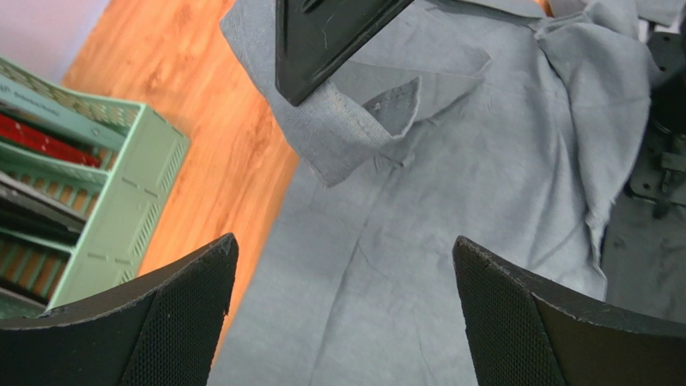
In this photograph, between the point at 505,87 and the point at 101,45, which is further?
the point at 101,45

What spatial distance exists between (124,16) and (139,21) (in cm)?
3.1

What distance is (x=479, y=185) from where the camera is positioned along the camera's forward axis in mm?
395

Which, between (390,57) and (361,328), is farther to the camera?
(390,57)

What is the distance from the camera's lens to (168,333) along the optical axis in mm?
92

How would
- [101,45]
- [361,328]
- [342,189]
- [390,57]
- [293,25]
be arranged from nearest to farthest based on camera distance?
[293,25], [361,328], [342,189], [390,57], [101,45]

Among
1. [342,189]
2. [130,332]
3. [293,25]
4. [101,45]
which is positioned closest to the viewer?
[130,332]

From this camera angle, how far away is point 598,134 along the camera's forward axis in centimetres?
36.4

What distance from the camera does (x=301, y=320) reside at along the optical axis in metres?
0.373

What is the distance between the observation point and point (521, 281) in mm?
97

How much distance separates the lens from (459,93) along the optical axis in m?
0.433

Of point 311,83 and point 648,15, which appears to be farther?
point 648,15

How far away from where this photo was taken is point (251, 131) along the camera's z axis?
46.4 cm

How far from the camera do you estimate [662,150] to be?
0.366 metres

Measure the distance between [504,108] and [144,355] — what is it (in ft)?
1.401

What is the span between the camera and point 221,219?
0.432m

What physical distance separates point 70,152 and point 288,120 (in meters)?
0.399

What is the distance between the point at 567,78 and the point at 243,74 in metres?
0.390

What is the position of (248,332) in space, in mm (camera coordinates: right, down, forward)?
(-96, 142, 375)

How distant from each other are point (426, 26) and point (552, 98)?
0.570 feet

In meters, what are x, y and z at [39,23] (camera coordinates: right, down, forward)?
(-0.421, -0.235, 0.517)

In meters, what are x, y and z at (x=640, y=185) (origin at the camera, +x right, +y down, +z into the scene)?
(0.295, -0.007, 0.360)
